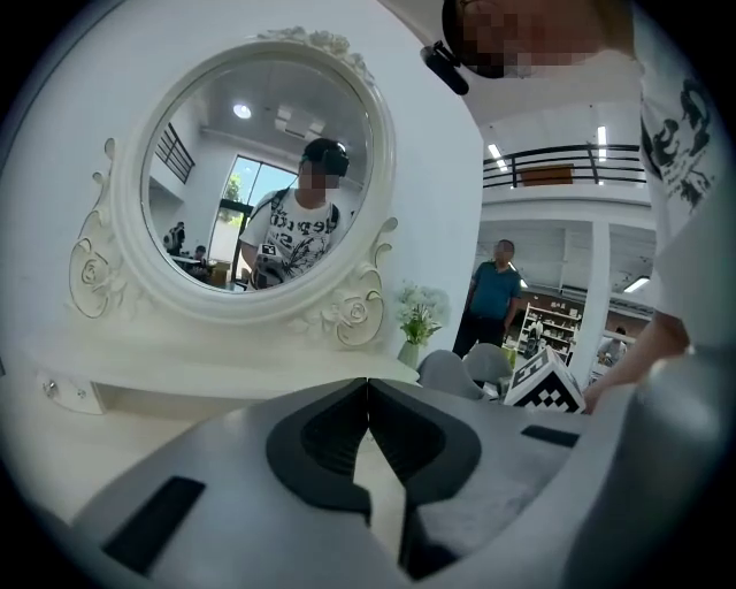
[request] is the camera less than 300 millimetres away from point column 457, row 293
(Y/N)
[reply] N.
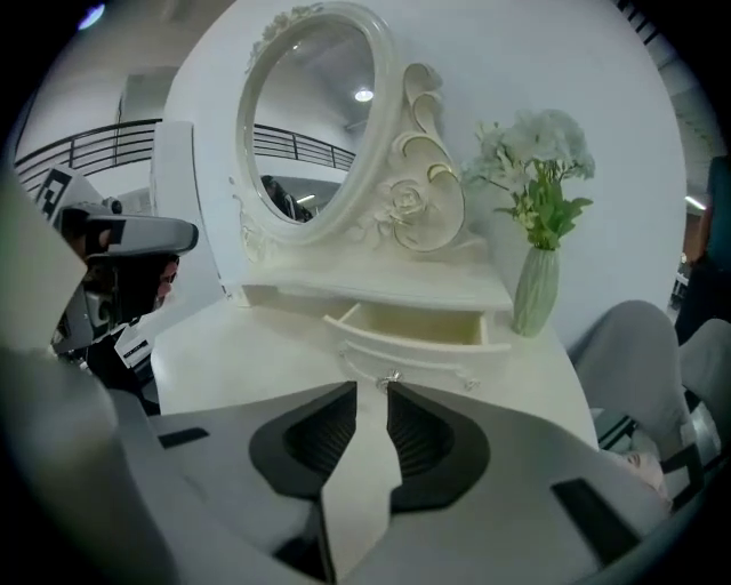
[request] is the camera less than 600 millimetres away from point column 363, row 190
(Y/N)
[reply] Y.
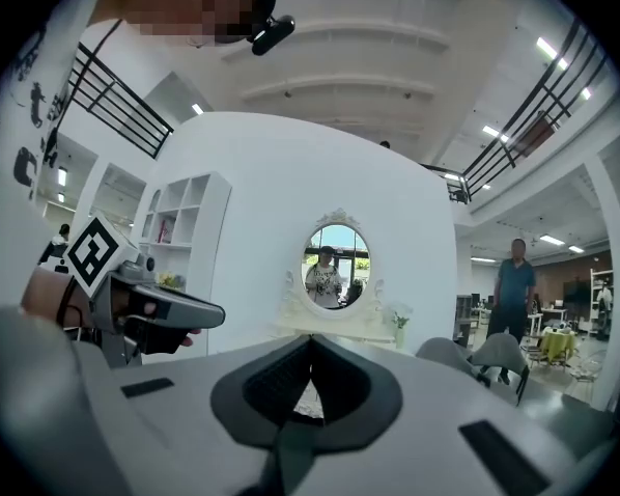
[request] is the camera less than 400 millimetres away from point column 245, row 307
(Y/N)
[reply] N.
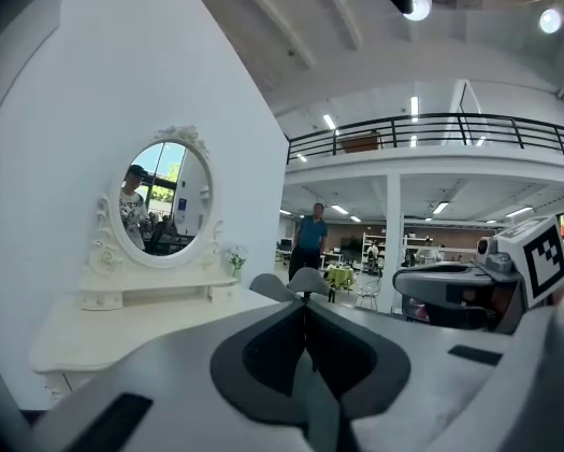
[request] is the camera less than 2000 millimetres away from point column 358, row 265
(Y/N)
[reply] N.
